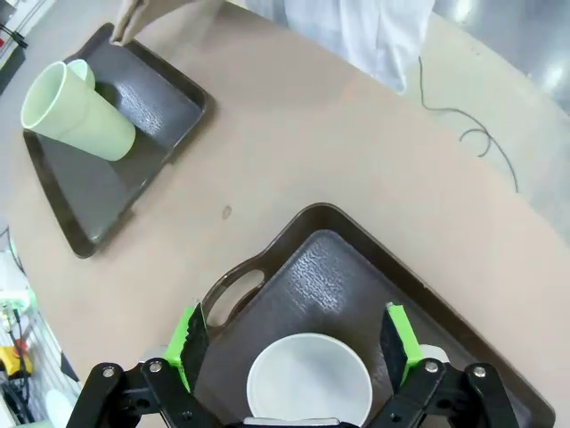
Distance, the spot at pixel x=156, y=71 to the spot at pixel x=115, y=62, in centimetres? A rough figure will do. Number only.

12

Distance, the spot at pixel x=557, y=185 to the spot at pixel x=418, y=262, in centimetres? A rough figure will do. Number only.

124

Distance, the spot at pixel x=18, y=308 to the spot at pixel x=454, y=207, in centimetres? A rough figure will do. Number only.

90

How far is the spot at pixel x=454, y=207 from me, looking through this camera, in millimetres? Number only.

310

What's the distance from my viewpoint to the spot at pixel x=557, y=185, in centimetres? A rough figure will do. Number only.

102

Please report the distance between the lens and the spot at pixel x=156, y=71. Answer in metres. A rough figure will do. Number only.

0.43

